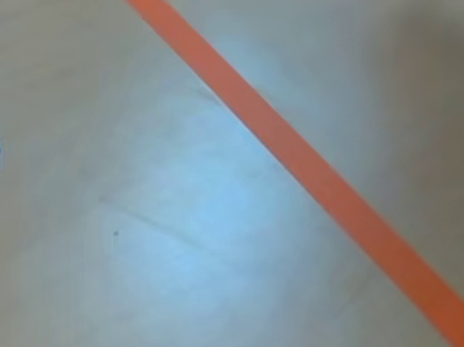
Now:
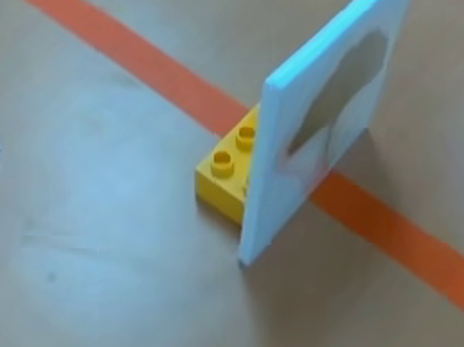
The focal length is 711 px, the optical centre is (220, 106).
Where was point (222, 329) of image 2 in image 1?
[237, 301]
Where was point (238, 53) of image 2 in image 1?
[305, 90]
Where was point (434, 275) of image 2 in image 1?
[422, 300]
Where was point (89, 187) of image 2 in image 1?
[161, 174]
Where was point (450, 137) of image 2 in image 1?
out of view
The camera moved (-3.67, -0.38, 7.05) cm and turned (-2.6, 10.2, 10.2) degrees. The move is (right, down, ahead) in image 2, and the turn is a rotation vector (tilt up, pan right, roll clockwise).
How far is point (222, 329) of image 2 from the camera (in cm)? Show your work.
Same point in image 1: (237, 301)
Lens distortion: small
With the camera's turn undone = (237, 301) rotated by (2.6, -10.2, -10.2) degrees = (142, 273)
Disparity in x = 142 - 222 = -80 px
Pixels from centre = 142 - 220 = -78 px
Depth = (focal length * move right - pixels from centre * move ahead) / disparity = (711 * (-3.67) - (-78) * 7.05) / (-80) = (-2609.37 - (-549.9)) / (-80) = -2059.47 / (-80) = 25.7 cm
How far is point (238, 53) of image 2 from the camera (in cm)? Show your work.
Same point in image 1: (305, 90)
Lens distortion: small
With the camera's turn undone = (305, 90) rotated by (2.6, -10.2, -10.2) degrees = (172, 54)
Disparity in x = 172 - 238 = -66 px
Pixels from centre = 172 - 220 = -48 px
Depth = (focal length * move right - pixels from centre * move ahead) / disparity = (711 * (-3.67) - (-48) * 7.05) / (-66) = (-2609.37 - (-338.4)) / (-66) = -2270.97 / (-66) = 34.4 cm
